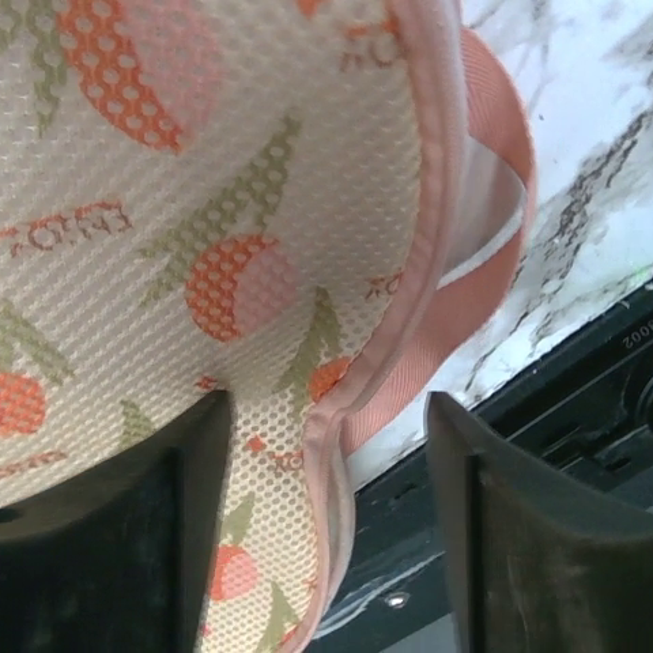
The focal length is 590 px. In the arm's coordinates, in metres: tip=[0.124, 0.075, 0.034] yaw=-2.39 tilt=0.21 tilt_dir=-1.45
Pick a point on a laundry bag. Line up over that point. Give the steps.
Laundry bag: at (135, 204)
Going straight down, the gripper lands at: (325, 390)
Offset right in the image ≈ -0.034 m
Offset up in the image ≈ 0.055 m
Image right, in the arm's axes = (cos(yaw), sin(yaw)) = (cos(-2.39), sin(-2.39)) = (-0.731, -0.683)
Image up, in the arm's axes = (-sin(yaw), cos(yaw)) = (0.683, -0.731)
Move = offset right · image right + offset up · image up = -0.034 · (-0.731, -0.683) + 0.055 · (0.683, -0.731) = (0.062, -0.017) m
Target = tip + move = (0.124, 0.075) + (0.062, -0.017) = (0.186, 0.058) m
Length of the move = √(0.062² + (-0.017)²) = 0.064 m
Lined up already (within 0.02 m)? 0.064 ≥ 0.02, so no
